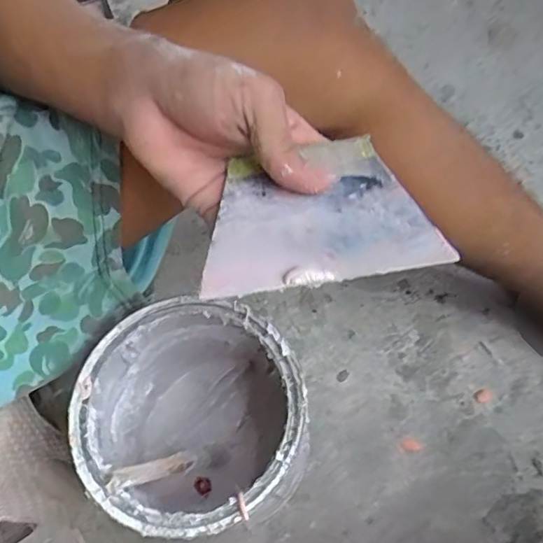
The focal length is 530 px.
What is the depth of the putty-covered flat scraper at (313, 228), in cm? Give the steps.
Endpoints: (199, 296), (458, 254)
True span ≈ 13.3 cm
Span in pixels = √((458 - 199)² + (296 - 254)²) = 262 px
Distance from the camera = focal length · true span / span in pixels = 530 · 13.3 / 262 = 26.9 cm
